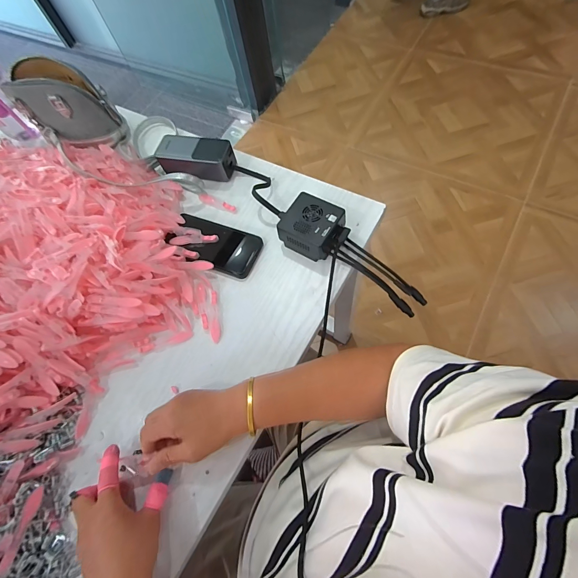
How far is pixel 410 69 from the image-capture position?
5.871 ft

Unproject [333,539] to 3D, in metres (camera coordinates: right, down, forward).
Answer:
(0.039, 0.216, 0.274)

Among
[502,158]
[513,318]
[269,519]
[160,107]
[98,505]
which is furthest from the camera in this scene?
[160,107]

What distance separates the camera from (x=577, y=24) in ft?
5.884

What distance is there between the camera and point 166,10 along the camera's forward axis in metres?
1.829

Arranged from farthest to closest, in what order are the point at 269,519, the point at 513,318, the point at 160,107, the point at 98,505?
the point at 160,107
the point at 513,318
the point at 269,519
the point at 98,505

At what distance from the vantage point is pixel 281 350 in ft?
1.420

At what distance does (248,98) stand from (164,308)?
5.186 feet

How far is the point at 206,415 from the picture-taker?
1.122 feet

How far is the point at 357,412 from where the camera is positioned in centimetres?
35.6

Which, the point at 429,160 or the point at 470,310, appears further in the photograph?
the point at 429,160

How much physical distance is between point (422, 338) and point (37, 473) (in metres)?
1.113

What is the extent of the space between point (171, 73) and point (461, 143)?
6.199ft

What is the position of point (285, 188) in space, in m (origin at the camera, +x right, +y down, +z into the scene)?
(-0.007, -0.173, 0.550)

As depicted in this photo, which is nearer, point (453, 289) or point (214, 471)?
point (214, 471)

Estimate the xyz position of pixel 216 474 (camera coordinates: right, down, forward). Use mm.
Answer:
(-86, 222, 379)

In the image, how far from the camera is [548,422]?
0.182 m

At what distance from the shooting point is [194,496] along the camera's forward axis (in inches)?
14.54

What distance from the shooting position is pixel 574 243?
48.78 inches

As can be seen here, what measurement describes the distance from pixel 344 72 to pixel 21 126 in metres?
1.729

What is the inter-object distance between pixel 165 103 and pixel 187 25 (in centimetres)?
44.8

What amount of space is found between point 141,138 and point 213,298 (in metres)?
0.400

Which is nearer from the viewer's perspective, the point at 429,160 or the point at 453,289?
the point at 453,289
